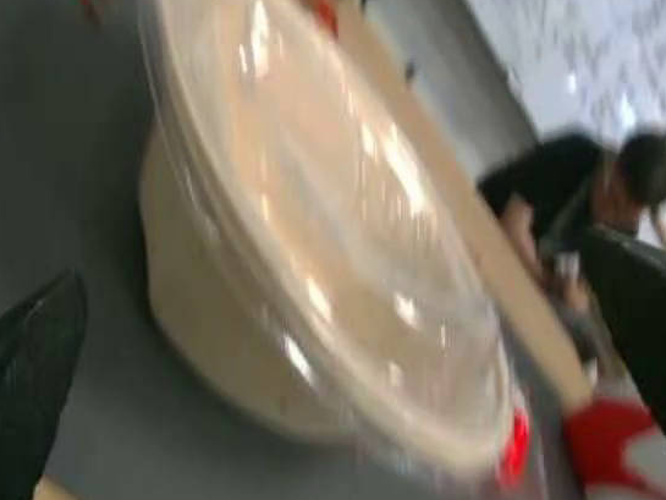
> What's the camera's distance to pixel 538,78?
(a) 47.5 in (b) 73.8 in (c) 114.8 in (d) 30.6 in
c
> Which is farther from the spot the photo was taken from, the dish at 231,344 or pixel 219,221?
(a) pixel 219,221 (b) the dish at 231,344
b
> I want to know how far pixel 11,137 is from the camera.
(a) 15.1 in (b) 70.3 in (c) 32.6 in (d) 7.0 in
d
> What distance separates pixel 572,75 from the camera?
(a) 81.8 in (b) 161.7 in (c) 58.2 in (d) 115.0 in
d
